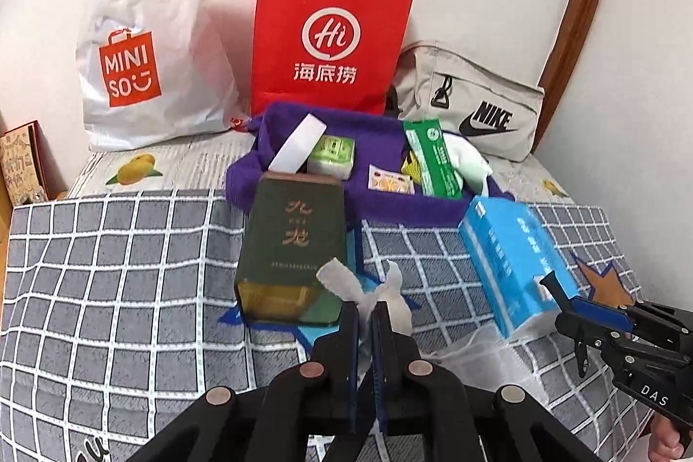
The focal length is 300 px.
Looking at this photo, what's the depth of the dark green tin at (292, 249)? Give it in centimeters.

The camera is 20.6 cm from the dark green tin at (292, 249).

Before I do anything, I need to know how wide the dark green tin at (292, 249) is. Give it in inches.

Somewhere near 3.0 in.

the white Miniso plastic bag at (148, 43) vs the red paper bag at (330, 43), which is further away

Probably the red paper bag.

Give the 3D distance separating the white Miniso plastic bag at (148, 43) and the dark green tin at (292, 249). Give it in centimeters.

~30.4 cm

